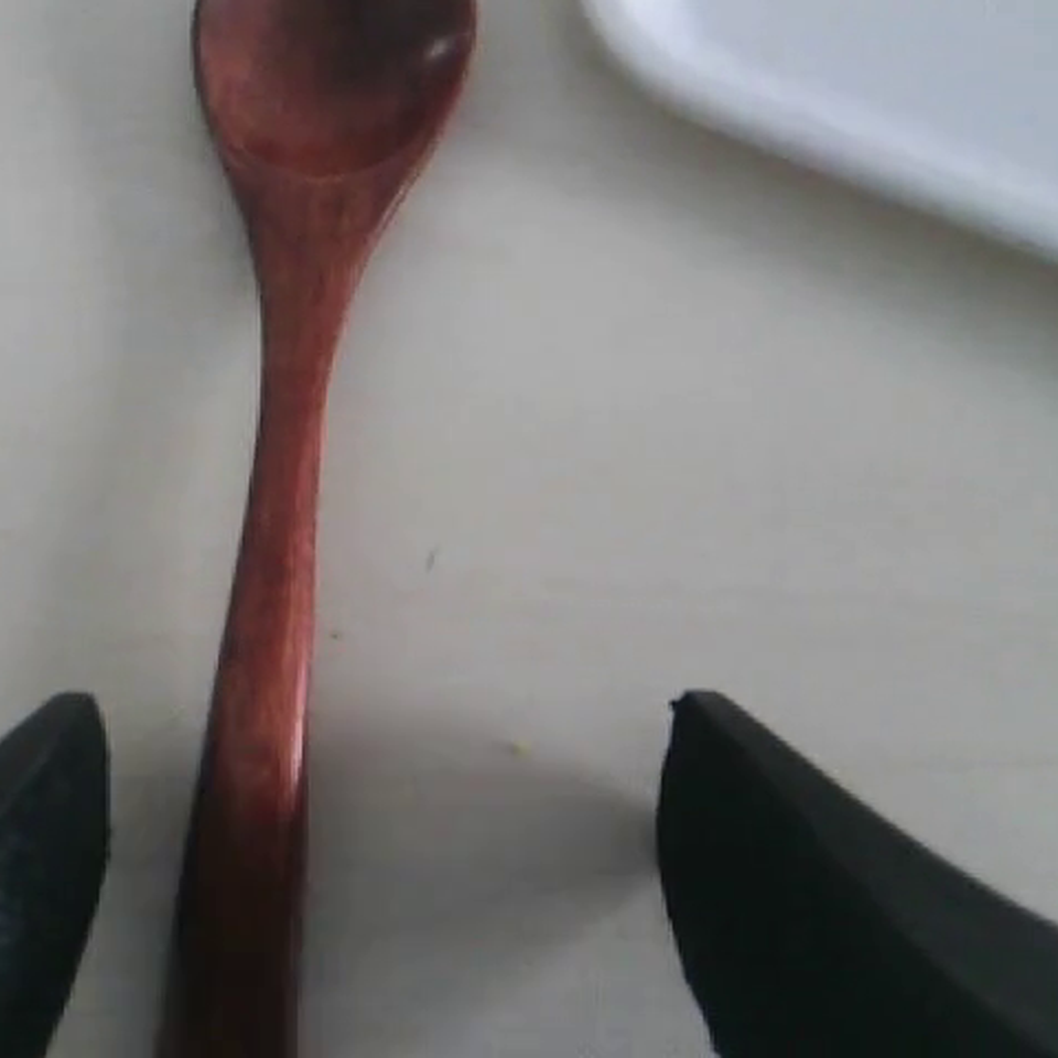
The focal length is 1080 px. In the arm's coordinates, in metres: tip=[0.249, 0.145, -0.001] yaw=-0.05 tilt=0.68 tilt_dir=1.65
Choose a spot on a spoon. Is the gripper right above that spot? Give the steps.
Spoon: pixel (327, 98)
Going straight down, the gripper lands at: (398, 779)
Offset right in the image ≈ -0.012 m
Offset up in the image ≈ 0.094 m
Image right, in the arm's axes = (cos(yaw), sin(yaw)) = (cos(-0.05), sin(-0.05)) = (0.999, -0.050)
Image up, in the arm's axes = (-sin(yaw), cos(yaw)) = (0.050, 0.999)
Move = offset right · image right + offset up · image up = -0.012 · (0.999, -0.050) + 0.094 · (0.050, 0.999) = (-0.007, 0.095) m
Goal = tip + move = (0.249, 0.145) + (-0.007, 0.095) = (0.242, 0.240) m
Distance to move = √((-0.007)² + 0.095²) = 0.095 m
Lined up (within 0.02 m)? 0.095 ≥ 0.02, so no
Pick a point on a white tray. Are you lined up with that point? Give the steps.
White tray: pixel (959, 109)
Going straight down, the gripper lands at: (398, 779)
Offset right in the image ≈ 0.082 m
Offset up in the image ≈ 0.099 m
Image right, in the arm's axes = (cos(yaw), sin(yaw)) = (cos(-0.05), sin(-0.05)) = (0.999, -0.050)
Image up, in the arm's axes = (-sin(yaw), cos(yaw)) = (0.050, 0.999)
Move = offset right · image right + offset up · image up = 0.082 · (0.999, -0.050) + 0.099 · (0.050, 0.999) = (0.087, 0.095) m
Goal = tip + move = (0.249, 0.145) + (0.087, 0.095) = (0.336, 0.240) m
Distance to move = √(0.087² + 0.095²) = 0.129 m
Lined up (within 0.02 m)? 0.129 ≥ 0.02, so no
